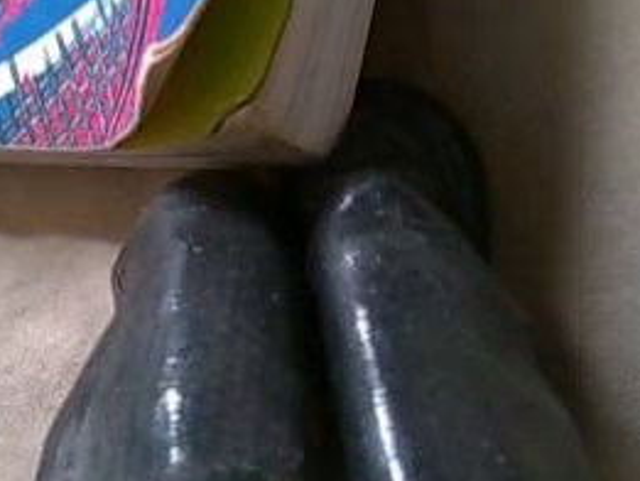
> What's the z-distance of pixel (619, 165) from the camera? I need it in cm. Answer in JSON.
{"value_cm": 8}
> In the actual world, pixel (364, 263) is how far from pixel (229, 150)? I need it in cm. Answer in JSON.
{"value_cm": 2}
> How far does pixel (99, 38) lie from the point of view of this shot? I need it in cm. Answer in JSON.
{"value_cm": 9}
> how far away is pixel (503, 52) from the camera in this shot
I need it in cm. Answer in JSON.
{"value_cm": 9}
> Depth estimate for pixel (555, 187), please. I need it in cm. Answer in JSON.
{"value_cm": 8}
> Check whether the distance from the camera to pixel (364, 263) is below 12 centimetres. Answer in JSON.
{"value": true}
